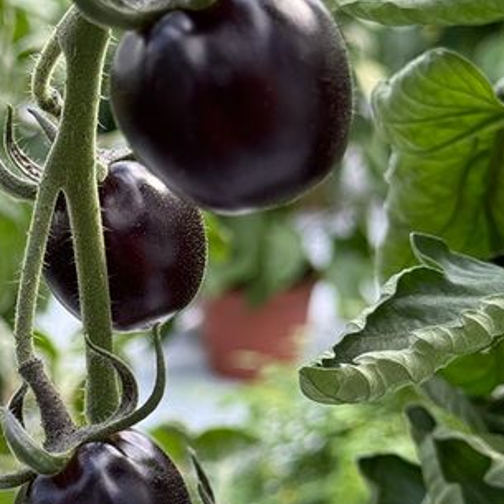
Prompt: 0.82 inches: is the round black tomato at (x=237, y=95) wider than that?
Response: yes

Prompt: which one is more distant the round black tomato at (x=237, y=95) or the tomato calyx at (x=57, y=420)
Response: the tomato calyx

